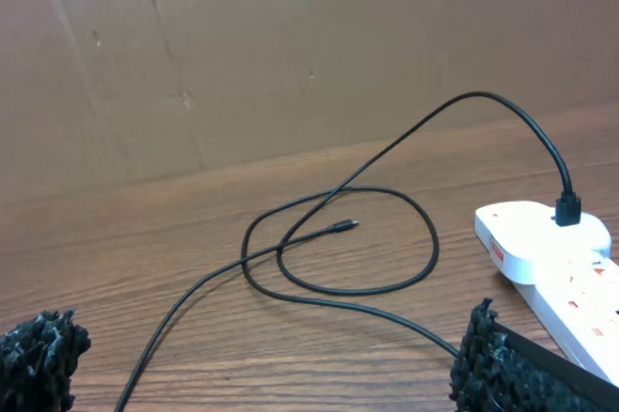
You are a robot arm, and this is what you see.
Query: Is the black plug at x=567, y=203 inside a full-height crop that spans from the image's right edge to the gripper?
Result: yes
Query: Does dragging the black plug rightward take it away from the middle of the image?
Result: yes
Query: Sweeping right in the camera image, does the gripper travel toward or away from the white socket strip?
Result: toward
